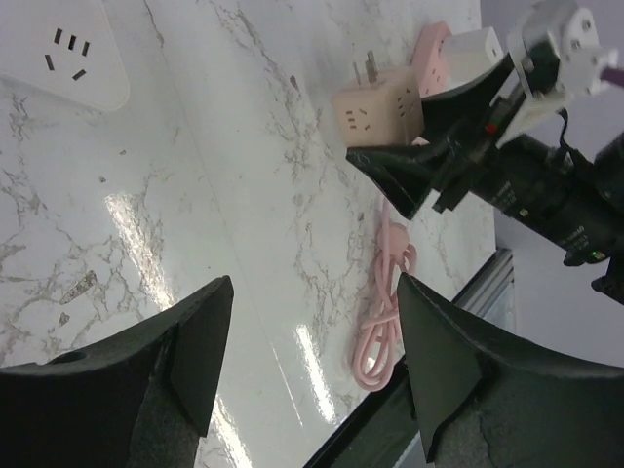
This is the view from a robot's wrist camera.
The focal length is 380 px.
Prompt: With two side-by-side cameras at this spot, which would have the bigger pixel offset between views: the pink power strip or the plug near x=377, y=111?
Response: the plug

Prompt: Suppose a sound pulse were emitted from the camera. Which would it hit later, the pink power strip or the plug?
Response: the pink power strip

Prompt: After mirroring the image top-to-bottom, on which side of the gripper, left or right, would the pink power strip sit?
Response: right

Prompt: Would pushing the plug toward the gripper mean moving it rightward in the camera's view?
Response: no

